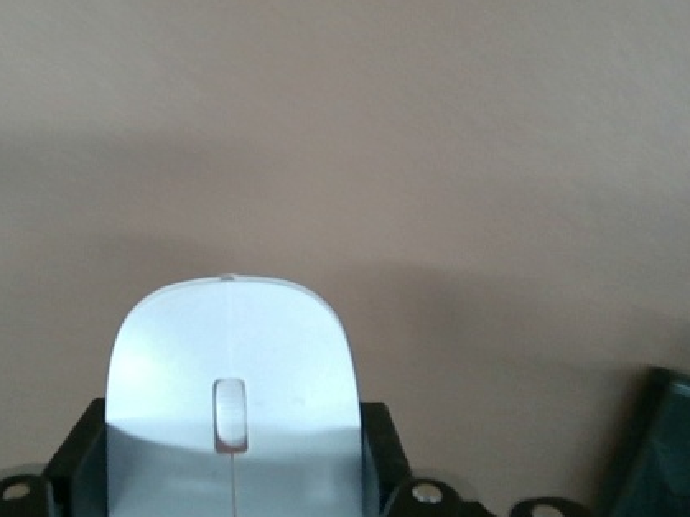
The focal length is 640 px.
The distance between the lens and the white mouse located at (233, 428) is 5.2 inches.
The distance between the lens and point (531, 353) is 9.4 inches.
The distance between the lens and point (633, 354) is 9.4 inches.
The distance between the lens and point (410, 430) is 9.7 inches.
